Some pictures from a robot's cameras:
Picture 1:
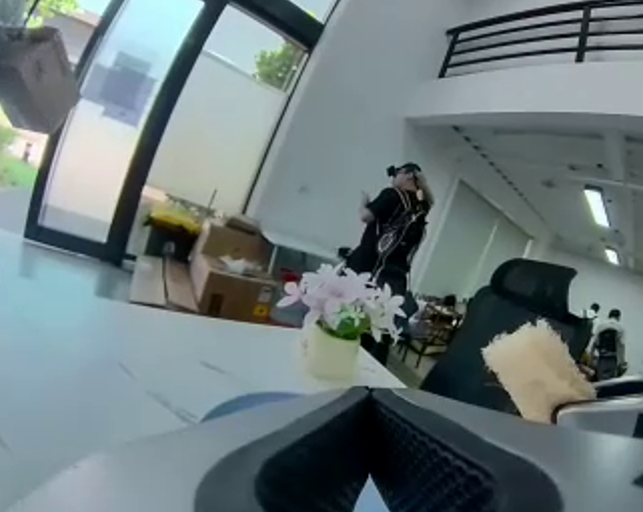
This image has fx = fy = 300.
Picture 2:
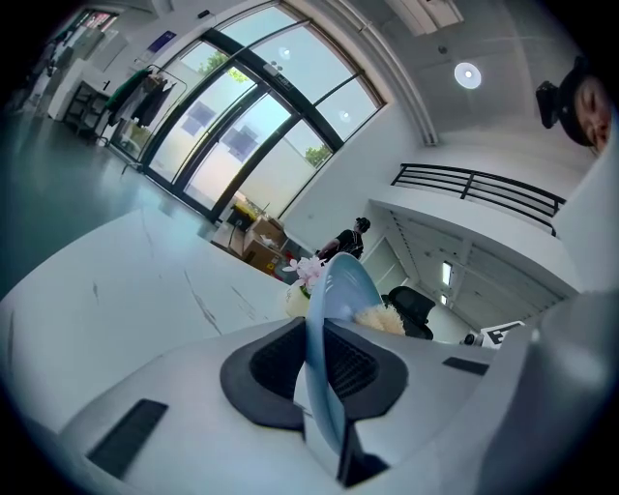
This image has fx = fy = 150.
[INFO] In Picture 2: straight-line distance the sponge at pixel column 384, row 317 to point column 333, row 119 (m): 3.4
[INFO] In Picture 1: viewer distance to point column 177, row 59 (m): 2.1
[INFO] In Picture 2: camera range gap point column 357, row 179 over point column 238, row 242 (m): 0.9
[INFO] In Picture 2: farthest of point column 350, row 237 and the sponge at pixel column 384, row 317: point column 350, row 237
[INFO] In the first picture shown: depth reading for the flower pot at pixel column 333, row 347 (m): 0.5
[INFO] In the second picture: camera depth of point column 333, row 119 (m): 2.3
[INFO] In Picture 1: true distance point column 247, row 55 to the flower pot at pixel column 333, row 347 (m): 2.8
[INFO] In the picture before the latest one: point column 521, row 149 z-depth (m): 2.9
